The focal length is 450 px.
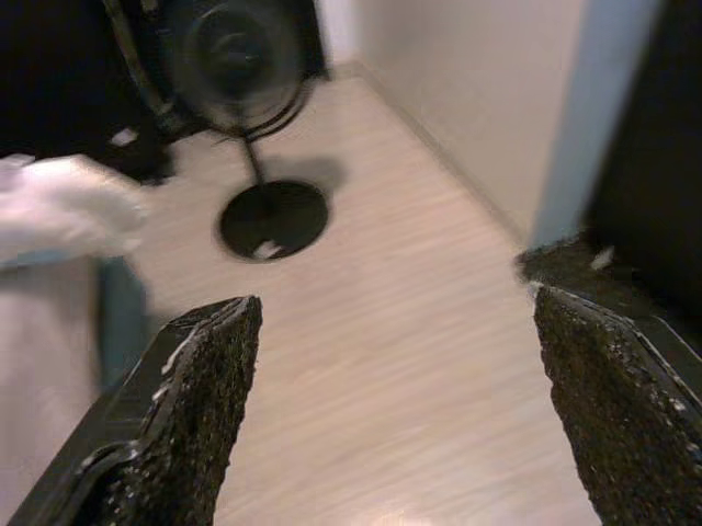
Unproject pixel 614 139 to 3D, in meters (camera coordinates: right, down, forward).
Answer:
(0.492, -0.233, 0.849)

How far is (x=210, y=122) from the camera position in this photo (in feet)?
3.082

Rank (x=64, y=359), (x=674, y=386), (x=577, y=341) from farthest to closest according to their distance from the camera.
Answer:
(x=64, y=359) → (x=577, y=341) → (x=674, y=386)

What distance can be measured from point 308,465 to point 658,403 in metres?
0.849

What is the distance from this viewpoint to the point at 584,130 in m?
0.835

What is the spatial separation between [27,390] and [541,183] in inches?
35.89

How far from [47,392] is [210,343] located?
2.109 feet

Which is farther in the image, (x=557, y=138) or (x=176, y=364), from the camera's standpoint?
(x=557, y=138)

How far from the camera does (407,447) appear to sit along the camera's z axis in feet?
2.690

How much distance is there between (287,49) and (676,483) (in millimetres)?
978

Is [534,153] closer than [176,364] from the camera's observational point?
No

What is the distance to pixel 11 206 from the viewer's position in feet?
1.894

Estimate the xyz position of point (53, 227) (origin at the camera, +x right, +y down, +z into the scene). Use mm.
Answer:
(-413, -48, 609)

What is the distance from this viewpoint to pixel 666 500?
0.203 ft

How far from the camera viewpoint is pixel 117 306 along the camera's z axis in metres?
0.885

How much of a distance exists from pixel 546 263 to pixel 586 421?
0.985m

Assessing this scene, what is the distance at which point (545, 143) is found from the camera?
33.55 inches

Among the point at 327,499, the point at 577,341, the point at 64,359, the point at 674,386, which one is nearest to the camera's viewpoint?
the point at 674,386

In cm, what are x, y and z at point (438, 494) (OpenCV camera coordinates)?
(14.3, 40.3, 77.4)

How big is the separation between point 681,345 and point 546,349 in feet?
0.105

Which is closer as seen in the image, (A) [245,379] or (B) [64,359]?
(A) [245,379]

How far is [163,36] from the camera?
827mm

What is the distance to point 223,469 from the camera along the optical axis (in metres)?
0.083
